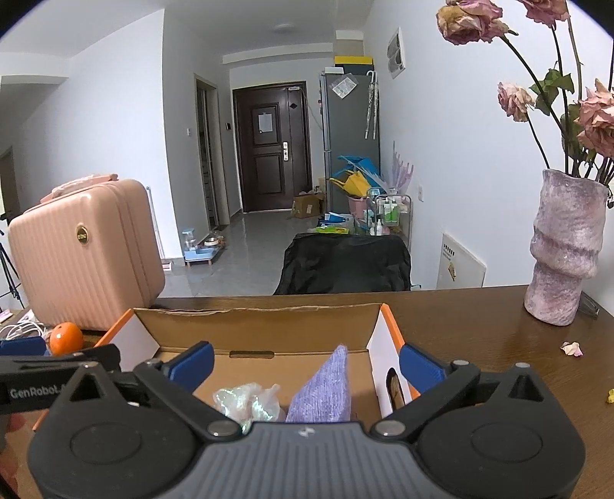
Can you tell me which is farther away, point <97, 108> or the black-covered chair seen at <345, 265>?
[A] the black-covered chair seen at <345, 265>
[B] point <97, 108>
B
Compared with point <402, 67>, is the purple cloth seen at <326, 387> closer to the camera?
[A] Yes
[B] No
A
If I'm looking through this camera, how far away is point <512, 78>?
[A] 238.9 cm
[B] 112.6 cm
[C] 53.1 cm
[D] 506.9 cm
C
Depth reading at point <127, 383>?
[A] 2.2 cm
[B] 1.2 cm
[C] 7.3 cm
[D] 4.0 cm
C
